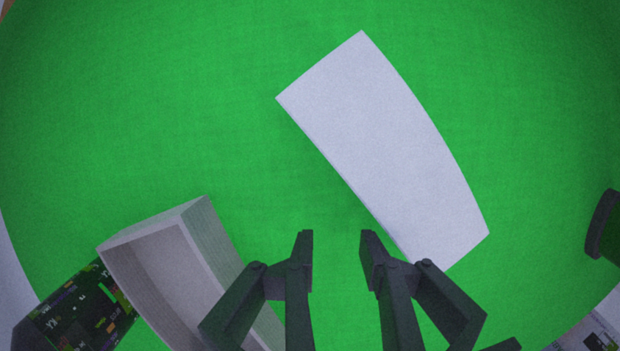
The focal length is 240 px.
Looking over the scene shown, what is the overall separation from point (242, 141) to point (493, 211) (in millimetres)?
166

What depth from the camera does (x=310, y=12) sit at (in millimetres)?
104

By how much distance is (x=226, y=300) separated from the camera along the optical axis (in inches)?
2.57

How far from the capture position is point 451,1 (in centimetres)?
9.6

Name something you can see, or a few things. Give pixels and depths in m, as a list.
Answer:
- block [387,151]: 0.089 m
- tray [180,277]: 0.142 m

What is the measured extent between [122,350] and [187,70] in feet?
1.223

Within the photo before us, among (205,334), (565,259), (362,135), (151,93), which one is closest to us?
(205,334)

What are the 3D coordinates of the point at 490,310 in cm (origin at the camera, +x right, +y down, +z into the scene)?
(16.8, 12.6, 15.0)

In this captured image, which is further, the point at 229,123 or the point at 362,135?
the point at 229,123

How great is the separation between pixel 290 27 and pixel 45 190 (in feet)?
0.942

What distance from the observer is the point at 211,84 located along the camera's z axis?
0.374ft

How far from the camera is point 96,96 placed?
4.53 inches

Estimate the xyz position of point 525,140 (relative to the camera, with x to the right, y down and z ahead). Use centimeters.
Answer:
(14.8, -2.4, 11.4)

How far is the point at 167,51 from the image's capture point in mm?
109

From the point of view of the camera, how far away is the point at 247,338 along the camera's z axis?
0.510 ft

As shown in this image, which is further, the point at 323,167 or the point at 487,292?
the point at 487,292

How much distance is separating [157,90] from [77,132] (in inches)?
3.73

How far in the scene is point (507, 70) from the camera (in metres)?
0.104
